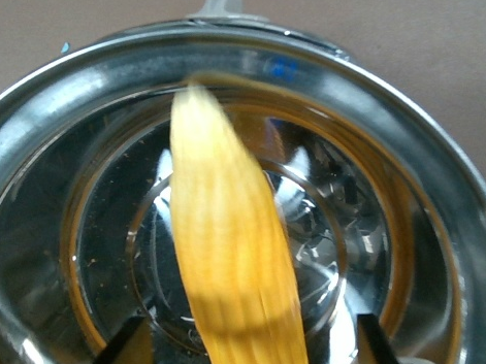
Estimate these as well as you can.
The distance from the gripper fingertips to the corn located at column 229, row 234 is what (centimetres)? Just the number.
3.9
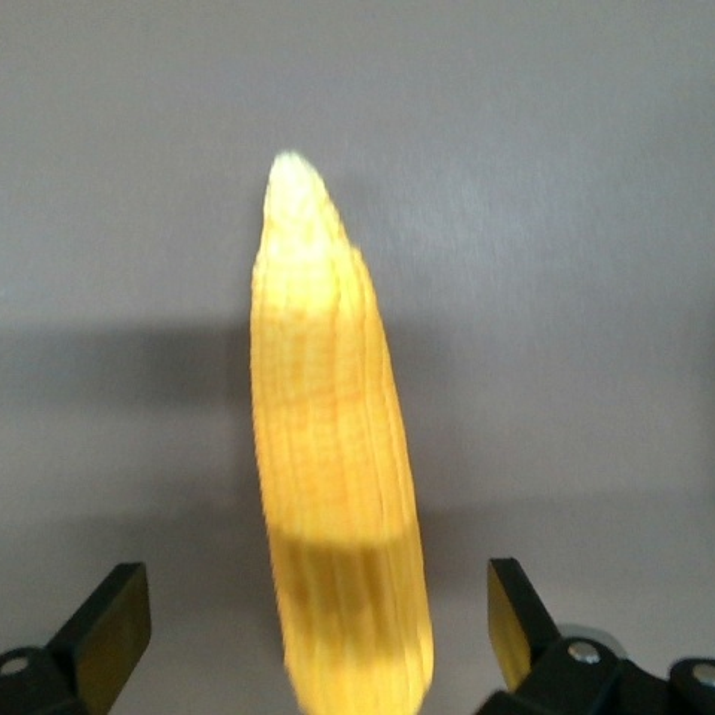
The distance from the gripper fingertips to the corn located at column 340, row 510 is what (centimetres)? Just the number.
1.9
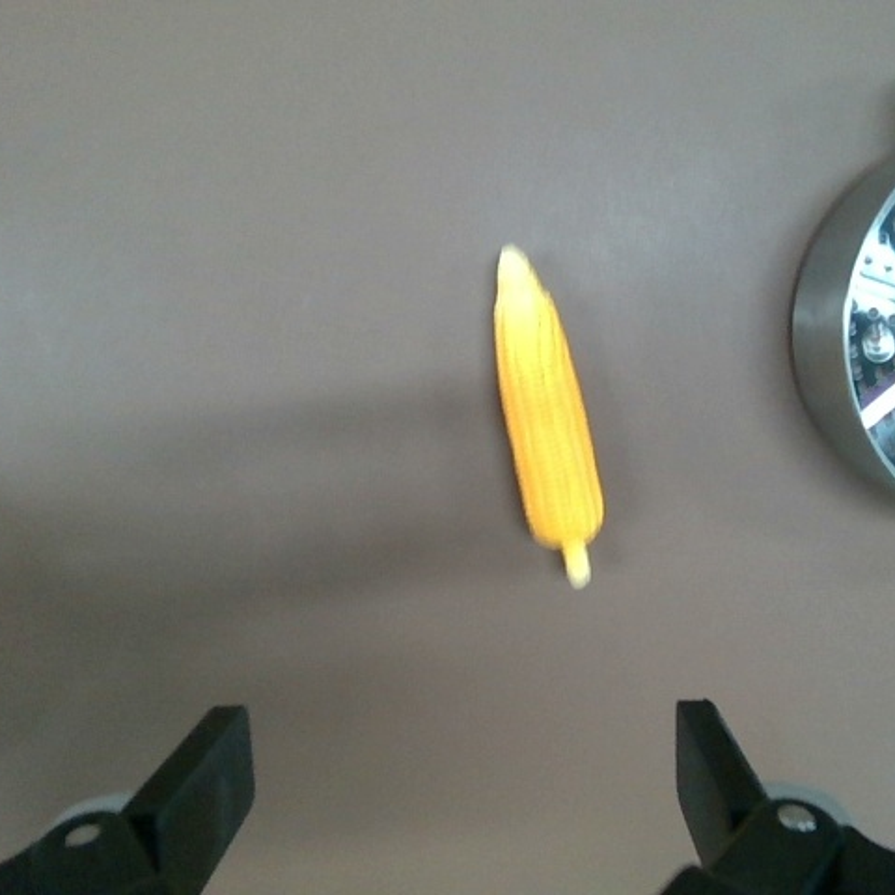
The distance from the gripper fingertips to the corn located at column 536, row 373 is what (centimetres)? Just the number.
28.3
